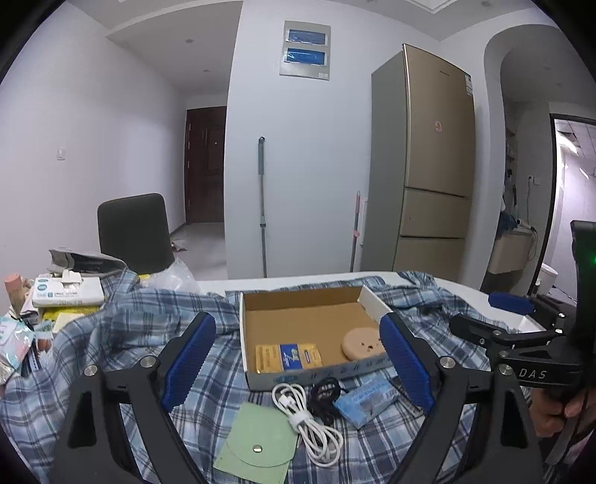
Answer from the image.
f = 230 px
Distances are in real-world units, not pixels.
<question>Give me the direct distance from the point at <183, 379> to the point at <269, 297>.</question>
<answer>340mm</answer>
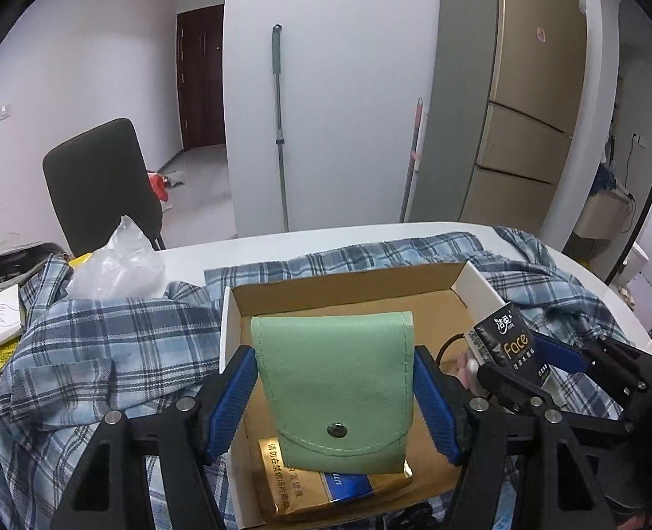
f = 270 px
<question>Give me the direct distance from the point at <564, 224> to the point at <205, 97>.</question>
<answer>4080mm</answer>
